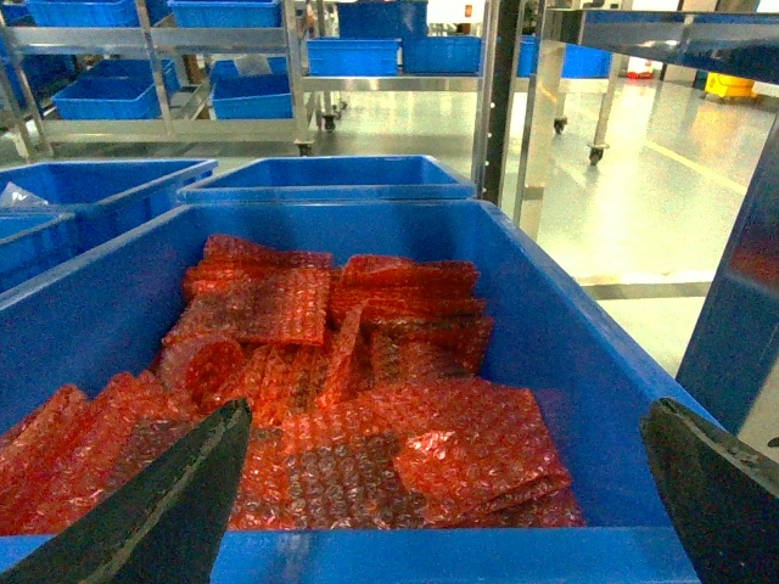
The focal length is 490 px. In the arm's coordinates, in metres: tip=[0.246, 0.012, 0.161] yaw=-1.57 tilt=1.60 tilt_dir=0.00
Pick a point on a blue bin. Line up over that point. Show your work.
Blue bin: pixel (88, 321)
Where the gripper would land: (432, 557)
Gap right in the image ≈ -0.235 m
Gap up in the image ≈ 0.219 m
Image right, in the arm's axes = (cos(yaw), sin(yaw)) = (cos(-1.57), sin(-1.57)) = (0.001, -1.000)
Image up, in the arm's axes = (-sin(yaw), cos(yaw)) = (1.000, 0.001)
Move = gap right × image right + gap up × image up = -0.235 × (0.001, -1.000) + 0.219 × (1.000, 0.001) = (0.219, 0.235) m
Target = tip + move = (0.246, 0.012) + (0.219, 0.235) = (0.465, 0.247) m
Distance to move = √(0.219² + 0.235²) = 0.321 m
Already lined up (within 0.02 m)? 0.321 ≥ 0.02, so no
